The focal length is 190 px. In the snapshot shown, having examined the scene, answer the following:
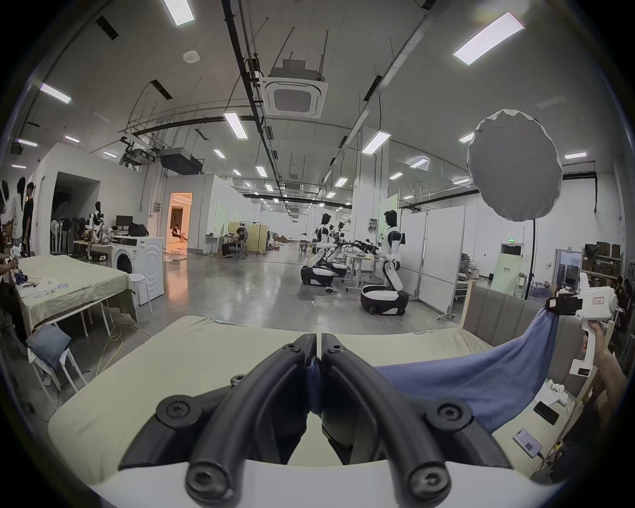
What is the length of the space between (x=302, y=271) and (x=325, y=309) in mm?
1417

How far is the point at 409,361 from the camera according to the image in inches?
30.24

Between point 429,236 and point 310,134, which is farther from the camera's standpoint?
point 310,134

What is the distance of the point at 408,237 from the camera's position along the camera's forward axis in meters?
3.932

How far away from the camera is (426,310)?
9.438 feet

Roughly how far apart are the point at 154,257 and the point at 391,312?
11.236 feet

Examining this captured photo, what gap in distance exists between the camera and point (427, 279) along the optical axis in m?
3.138

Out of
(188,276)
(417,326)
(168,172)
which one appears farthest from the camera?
(168,172)

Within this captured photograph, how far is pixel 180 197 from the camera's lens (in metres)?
6.016

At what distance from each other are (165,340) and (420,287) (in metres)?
3.854

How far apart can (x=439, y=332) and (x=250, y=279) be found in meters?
3.867

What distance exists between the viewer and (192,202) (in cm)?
594.6

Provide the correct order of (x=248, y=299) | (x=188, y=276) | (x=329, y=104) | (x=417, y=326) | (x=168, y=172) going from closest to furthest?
(x=417, y=326) < (x=248, y=299) < (x=188, y=276) < (x=329, y=104) < (x=168, y=172)

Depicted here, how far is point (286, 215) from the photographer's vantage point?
7856 millimetres

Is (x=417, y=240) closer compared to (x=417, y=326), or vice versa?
(x=417, y=326)

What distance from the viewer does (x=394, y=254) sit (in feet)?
8.287

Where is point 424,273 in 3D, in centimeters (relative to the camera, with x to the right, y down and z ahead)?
(205.8, 36.2, 323.9)

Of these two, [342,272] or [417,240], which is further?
[342,272]

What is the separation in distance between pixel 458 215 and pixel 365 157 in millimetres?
4640

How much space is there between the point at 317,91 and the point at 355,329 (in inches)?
135.51

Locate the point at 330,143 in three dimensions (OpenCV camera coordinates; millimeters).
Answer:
(497, -4379, 6521)

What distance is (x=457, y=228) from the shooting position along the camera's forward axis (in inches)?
95.10

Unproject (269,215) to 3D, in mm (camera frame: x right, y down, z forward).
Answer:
(-2059, -1674, 7767)
